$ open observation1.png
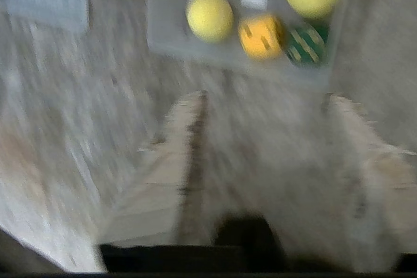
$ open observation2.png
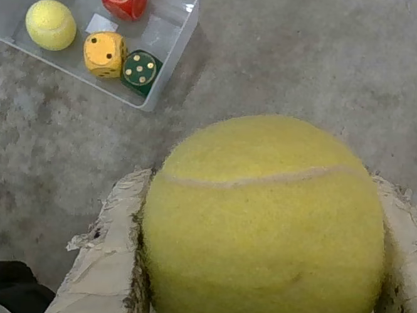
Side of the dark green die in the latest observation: left.
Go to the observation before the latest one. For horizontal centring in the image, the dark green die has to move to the left.
